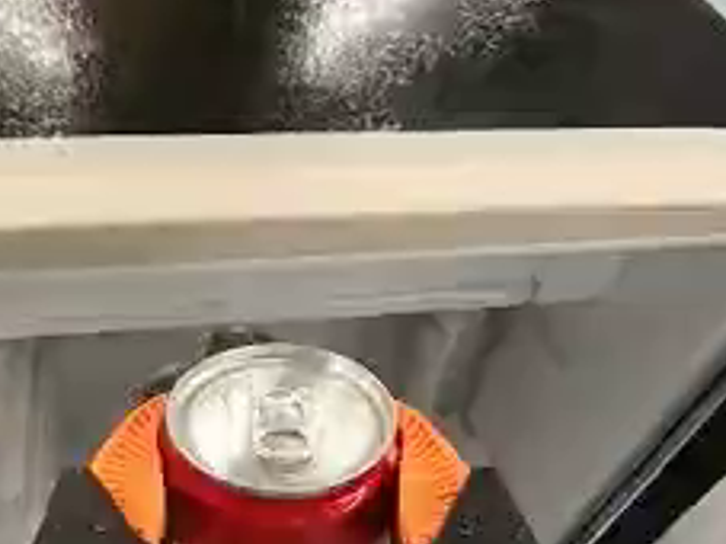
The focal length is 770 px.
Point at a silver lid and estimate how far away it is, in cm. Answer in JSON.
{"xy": [286, 424], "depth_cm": 17.6}
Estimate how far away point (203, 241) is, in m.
0.279
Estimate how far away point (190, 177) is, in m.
0.286
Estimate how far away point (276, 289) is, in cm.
33.7
